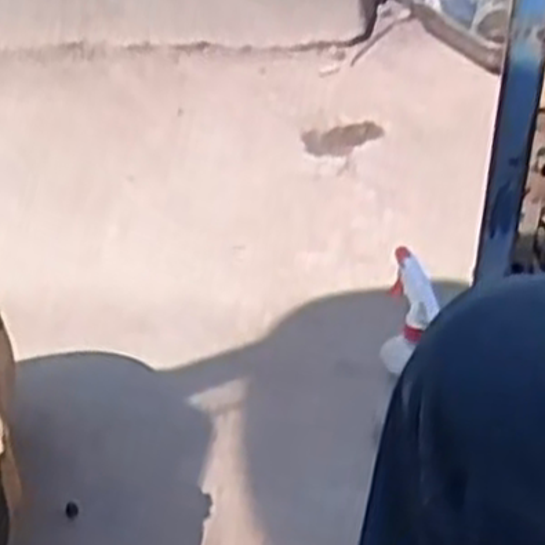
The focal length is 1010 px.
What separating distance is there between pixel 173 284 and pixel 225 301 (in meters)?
0.079

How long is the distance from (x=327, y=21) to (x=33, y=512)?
4.946 feet

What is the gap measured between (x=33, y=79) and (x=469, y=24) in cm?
79.9

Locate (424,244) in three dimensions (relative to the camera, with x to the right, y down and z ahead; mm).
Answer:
(218, -37, 1511)

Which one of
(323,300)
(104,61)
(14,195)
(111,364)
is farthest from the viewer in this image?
(104,61)

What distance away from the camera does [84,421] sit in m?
1.134

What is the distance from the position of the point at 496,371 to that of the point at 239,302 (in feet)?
2.755

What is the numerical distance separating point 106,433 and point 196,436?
0.335 feet

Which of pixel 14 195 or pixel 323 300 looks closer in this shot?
pixel 323 300

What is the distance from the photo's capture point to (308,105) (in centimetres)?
177.1

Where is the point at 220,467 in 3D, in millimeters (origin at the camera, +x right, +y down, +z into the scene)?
(-57, 212, 1093)

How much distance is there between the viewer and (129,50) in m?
2.008

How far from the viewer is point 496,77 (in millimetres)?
1852

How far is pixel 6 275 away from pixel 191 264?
25.6cm

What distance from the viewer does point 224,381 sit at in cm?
119.8

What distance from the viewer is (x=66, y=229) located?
4.881 ft

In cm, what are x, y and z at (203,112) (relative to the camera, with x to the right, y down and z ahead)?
(-12.2, -27.3, 179.9)

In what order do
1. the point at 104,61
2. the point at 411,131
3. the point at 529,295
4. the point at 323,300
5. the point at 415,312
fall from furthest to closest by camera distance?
the point at 104,61, the point at 411,131, the point at 323,300, the point at 415,312, the point at 529,295

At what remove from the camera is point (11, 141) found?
176.2 cm

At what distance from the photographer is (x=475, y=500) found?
514mm

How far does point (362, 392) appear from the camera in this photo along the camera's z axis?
1.160m

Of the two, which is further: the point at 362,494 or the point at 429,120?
the point at 429,120

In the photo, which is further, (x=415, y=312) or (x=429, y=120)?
(x=429, y=120)
